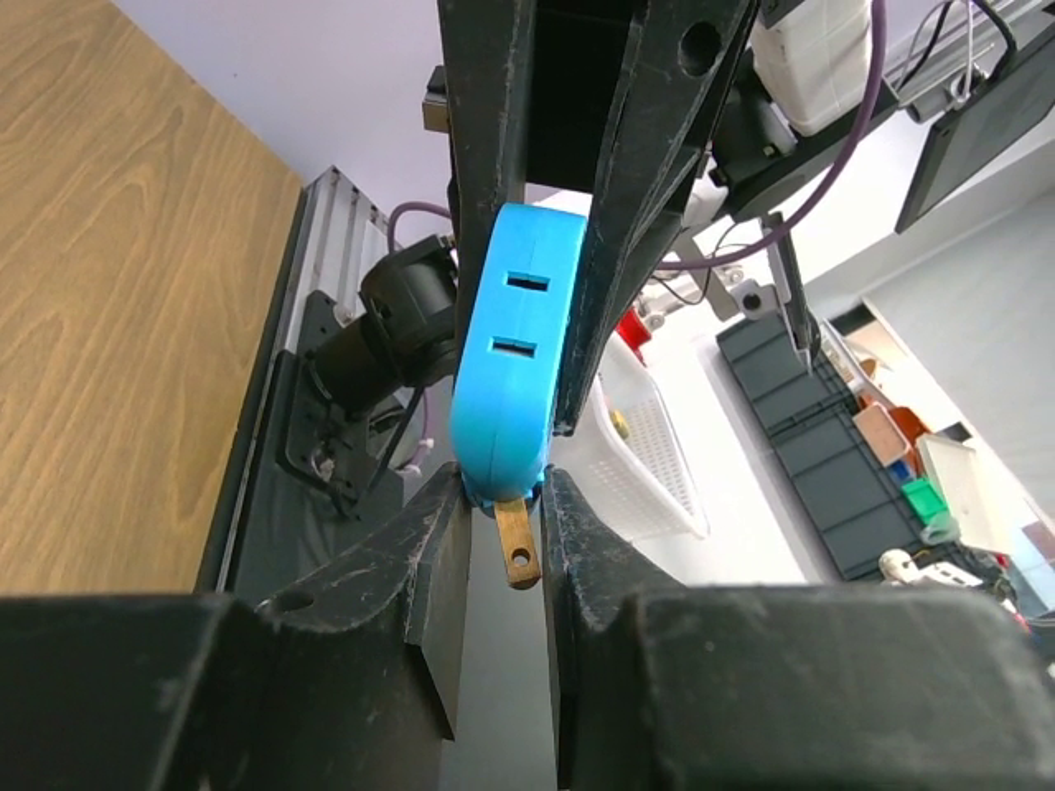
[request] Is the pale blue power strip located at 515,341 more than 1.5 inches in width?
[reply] No.
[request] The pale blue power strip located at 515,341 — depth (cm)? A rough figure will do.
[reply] Around 11 centimetres.
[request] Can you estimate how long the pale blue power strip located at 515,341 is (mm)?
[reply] Approximately 55 millimetres.
